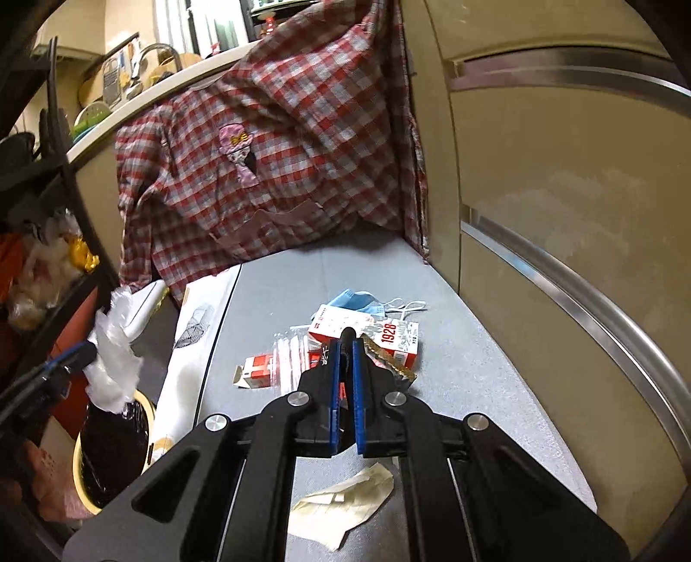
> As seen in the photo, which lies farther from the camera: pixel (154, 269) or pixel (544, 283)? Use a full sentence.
When pixel (154, 269) and pixel (544, 283) are compared by camera distance, the farther is pixel (154, 269).
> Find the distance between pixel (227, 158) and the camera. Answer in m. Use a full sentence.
The distance between the camera and pixel (227, 158) comes out to 0.513 metres.
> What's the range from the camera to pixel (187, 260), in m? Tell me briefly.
Pixel (187, 260) has a depth from the camera of 0.636 metres.
